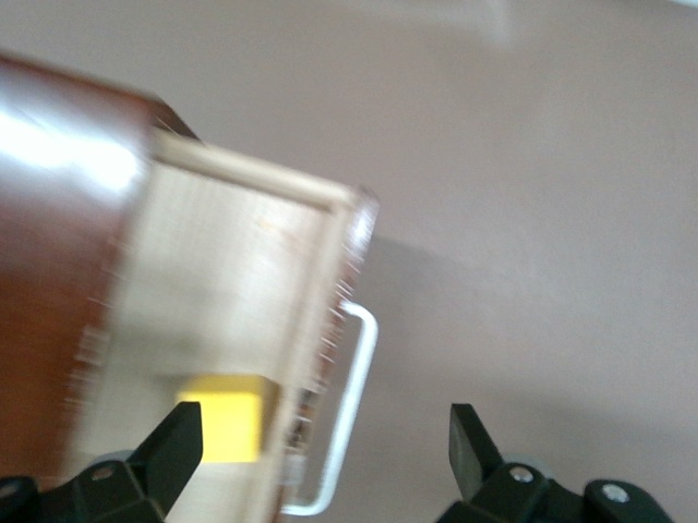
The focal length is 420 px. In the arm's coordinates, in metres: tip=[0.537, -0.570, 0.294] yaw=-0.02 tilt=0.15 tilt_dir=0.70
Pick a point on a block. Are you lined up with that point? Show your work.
Block: at (224, 425)
Where the gripper would land: (317, 362)
Offset right in the image ≈ -0.064 m
Offset up in the image ≈ -0.043 m
Image right, in the arm's axes = (cos(yaw), sin(yaw)) = (cos(-0.02), sin(-0.02)) = (1.000, -0.020)
Image up, in the arm's axes = (-sin(yaw), cos(yaw)) = (0.020, 1.000)
Move = offset right × image right + offset up × image up = -0.064 × (1.000, -0.020) + (-0.043) × (0.020, 1.000) = (-0.065, -0.042) m
Goal = tip + move = (0.537, -0.570) + (-0.065, -0.042) = (0.472, -0.612) m
Length of the move = √((-0.065)² + (-0.042)²) = 0.077 m
Lined up (within 0.02 m)? 0.077 ≥ 0.02, so no
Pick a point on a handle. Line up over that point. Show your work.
Handle: at (354, 404)
Where the gripper would land: (317, 362)
Offset right in the image ≈ 0.045 m
Offset up in the image ≈ -0.088 m
Image right, in the arm's axes = (cos(yaw), sin(yaw)) = (cos(-0.02), sin(-0.02)) = (1.000, -0.020)
Image up, in the arm's axes = (-sin(yaw), cos(yaw)) = (0.020, 1.000)
Move = offset right × image right + offset up × image up = 0.045 × (1.000, -0.020) + (-0.088) × (0.020, 1.000) = (0.043, -0.089) m
Goal = tip + move = (0.537, -0.570) + (0.043, -0.089) = (0.580, -0.659) m
Length of the move = √(0.043² + (-0.089)²) = 0.099 m
Lined up already (within 0.02 m)? 0.099 ≥ 0.02, so no
